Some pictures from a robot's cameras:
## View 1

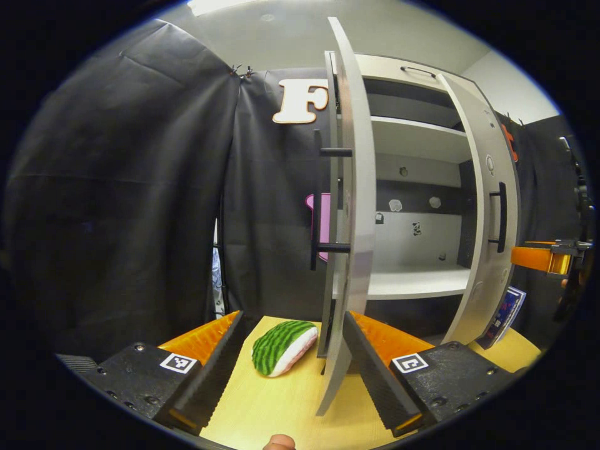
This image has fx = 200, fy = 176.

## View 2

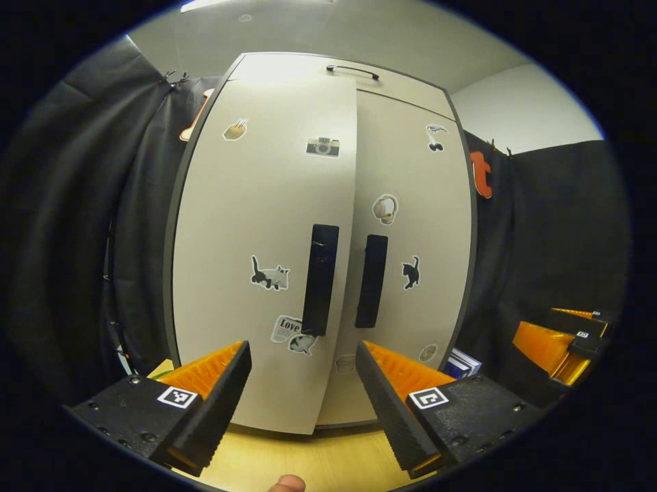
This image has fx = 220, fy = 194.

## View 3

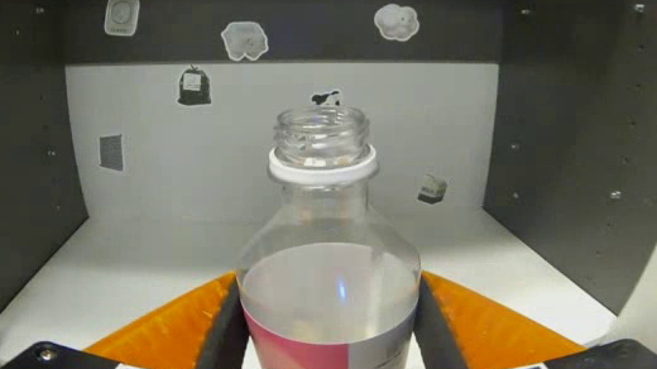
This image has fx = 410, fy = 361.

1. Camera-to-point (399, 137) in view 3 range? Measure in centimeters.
approx. 43.5 centimeters
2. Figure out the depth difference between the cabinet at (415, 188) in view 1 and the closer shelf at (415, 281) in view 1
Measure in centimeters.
approx. 18.7 centimeters
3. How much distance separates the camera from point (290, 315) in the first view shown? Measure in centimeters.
approx. 70.8 centimeters
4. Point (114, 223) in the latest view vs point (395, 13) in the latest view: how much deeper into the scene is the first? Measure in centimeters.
approx. 6.2 centimeters
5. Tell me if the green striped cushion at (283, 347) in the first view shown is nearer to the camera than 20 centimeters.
no
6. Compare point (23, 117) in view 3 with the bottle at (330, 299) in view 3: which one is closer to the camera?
the bottle at (330, 299) in view 3
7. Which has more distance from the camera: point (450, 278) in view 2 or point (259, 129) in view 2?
point (450, 278) in view 2
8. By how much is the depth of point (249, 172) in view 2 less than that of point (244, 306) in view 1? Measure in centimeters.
52.1 centimeters
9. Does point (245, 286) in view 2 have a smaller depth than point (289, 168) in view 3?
no
